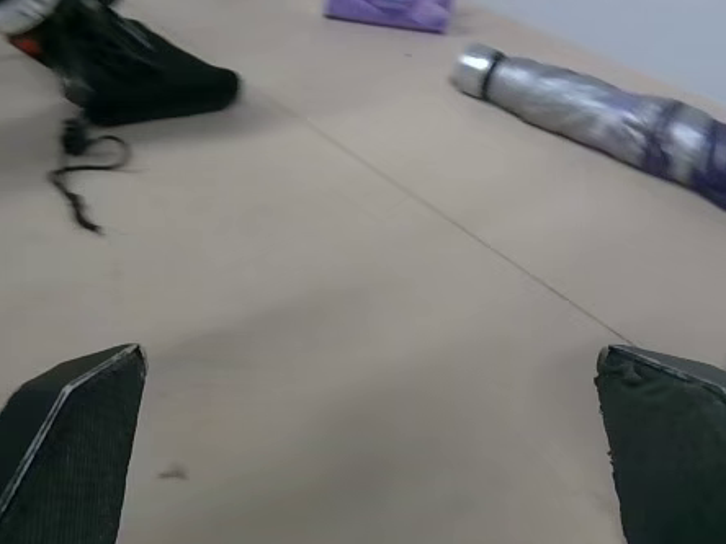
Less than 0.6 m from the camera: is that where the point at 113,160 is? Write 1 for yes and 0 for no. 1
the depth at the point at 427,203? The depth is 37.6 cm.
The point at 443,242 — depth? It's about 34.7 cm away.
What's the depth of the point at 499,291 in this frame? Maybe 32.2 cm.
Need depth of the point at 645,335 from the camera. Roughly 31.5 cm from the viewpoint.
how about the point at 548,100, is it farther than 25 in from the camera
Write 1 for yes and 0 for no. 0
